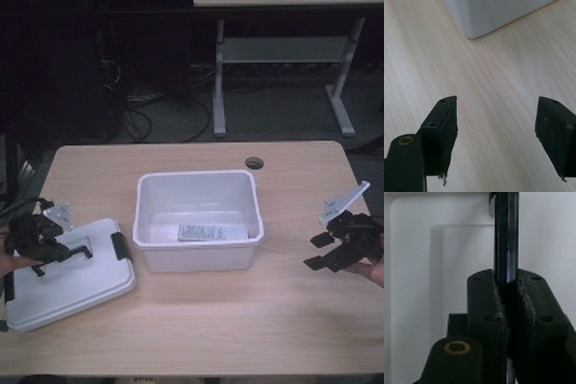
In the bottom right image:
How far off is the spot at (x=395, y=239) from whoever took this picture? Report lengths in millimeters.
171
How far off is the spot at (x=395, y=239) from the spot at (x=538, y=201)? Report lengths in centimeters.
7.8
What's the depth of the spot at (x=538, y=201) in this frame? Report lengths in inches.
6.3
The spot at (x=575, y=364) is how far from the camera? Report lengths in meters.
0.068
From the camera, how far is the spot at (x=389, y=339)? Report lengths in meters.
0.177
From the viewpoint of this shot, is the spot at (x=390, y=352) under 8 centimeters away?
No.
